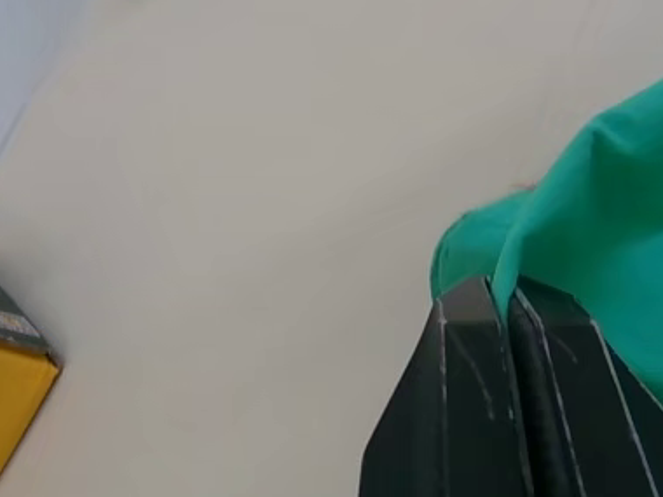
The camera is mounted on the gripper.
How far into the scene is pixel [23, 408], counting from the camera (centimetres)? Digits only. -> 30.8
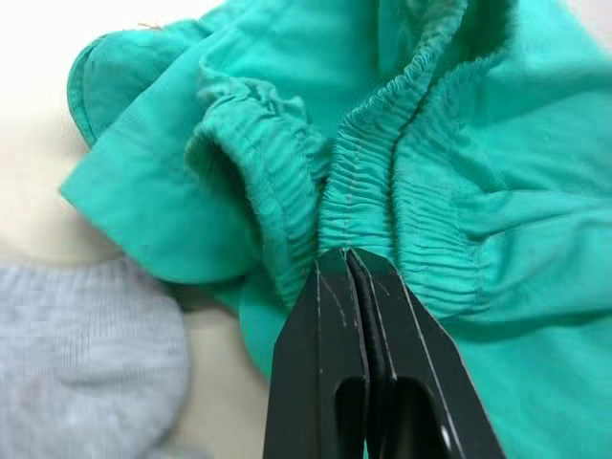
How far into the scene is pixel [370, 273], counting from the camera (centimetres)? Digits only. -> 7.3
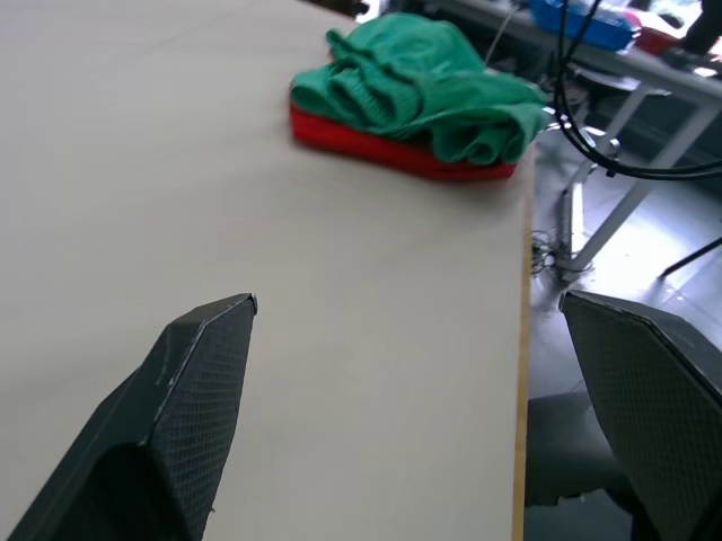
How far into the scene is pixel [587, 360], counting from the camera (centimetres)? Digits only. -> 9.1
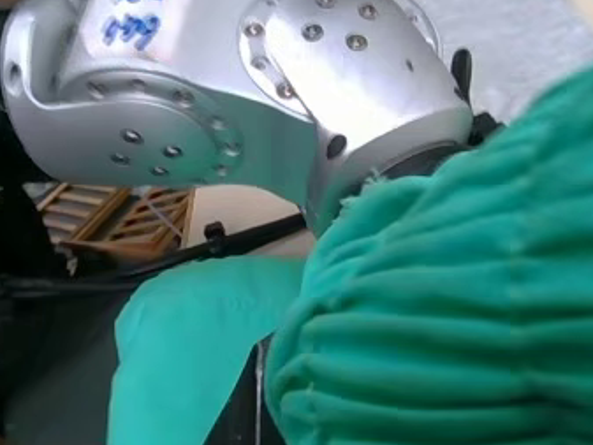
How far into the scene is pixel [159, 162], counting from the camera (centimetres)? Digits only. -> 20.7
